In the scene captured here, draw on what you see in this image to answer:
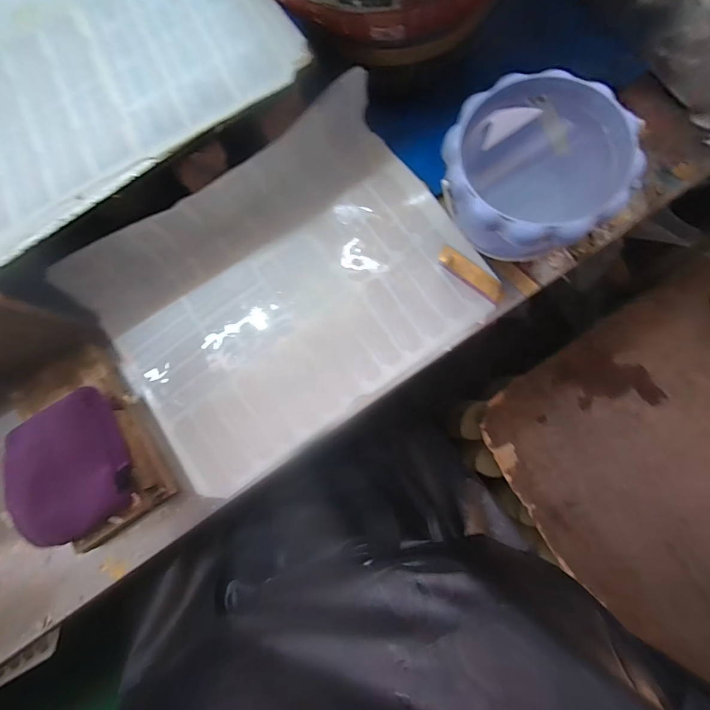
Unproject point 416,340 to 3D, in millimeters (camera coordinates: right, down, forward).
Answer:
(69, -17, 403)

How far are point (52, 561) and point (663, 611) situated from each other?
2.795 ft

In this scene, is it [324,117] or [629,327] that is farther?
[629,327]

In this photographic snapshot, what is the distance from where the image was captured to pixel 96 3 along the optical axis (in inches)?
14.29

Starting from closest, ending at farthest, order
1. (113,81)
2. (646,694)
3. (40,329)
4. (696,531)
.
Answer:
(646,694) < (113,81) < (40,329) < (696,531)

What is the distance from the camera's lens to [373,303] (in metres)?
0.417

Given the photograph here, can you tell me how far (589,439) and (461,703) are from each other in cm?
56.0

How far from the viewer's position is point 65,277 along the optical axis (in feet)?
1.325

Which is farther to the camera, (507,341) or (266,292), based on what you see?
(507,341)

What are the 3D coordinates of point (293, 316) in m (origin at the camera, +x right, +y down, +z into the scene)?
(-0.072, -0.045, 0.421)

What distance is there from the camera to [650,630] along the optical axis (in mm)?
550

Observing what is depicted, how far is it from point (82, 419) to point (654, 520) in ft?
2.755

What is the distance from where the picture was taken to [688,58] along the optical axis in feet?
1.231

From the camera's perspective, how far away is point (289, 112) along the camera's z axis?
350 millimetres

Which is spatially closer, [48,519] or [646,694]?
[646,694]

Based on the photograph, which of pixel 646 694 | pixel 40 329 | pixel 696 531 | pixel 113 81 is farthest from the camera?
pixel 696 531

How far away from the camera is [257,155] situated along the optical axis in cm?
37.0

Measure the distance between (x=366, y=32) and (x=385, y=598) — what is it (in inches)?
17.92

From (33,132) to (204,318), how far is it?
232mm

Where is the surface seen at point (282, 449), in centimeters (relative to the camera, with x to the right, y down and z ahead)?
(-8.1, 10.5, 39.7)

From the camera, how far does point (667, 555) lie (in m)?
0.586

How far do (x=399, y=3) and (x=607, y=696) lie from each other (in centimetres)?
48.2

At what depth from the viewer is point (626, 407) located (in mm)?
623
